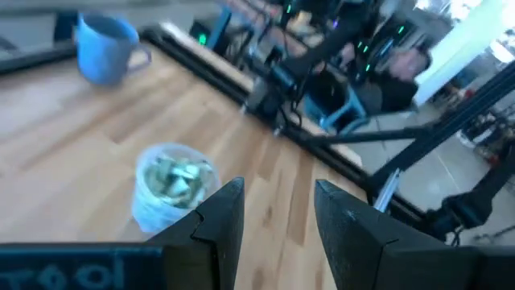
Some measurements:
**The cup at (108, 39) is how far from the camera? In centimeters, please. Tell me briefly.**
About 41.4 centimeters.

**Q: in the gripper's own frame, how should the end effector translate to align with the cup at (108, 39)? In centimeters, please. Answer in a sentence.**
Slide 25.3 centimeters to the left and 7.7 centimeters up.

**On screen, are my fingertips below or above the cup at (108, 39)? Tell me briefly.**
In the frame, the fingertips are below the cup at (108, 39).

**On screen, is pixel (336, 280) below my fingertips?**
Yes.

